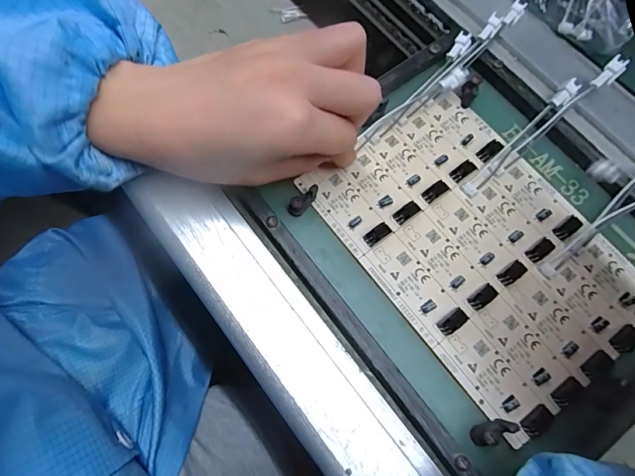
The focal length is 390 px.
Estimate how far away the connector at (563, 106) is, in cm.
24.8
